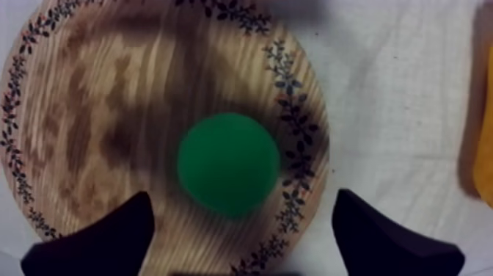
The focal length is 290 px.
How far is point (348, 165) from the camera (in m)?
0.223
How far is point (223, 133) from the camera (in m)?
0.159
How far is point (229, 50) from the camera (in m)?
0.190
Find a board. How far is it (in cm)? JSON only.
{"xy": [103, 125], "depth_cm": 20.4}
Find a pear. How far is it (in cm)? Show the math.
Position in the image: (229, 164)
Endpoints: (192, 126), (264, 199)
Apparent size = sqrt((264 - 192)^2 + (199 - 126)^2) = 103 px
True size ≈ 6.1 cm
Distance = focal length * true size / apparent size = 290 * 6.1 / 103 = 17.2 cm
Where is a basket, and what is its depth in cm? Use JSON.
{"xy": [480, 158], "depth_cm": 21.7}
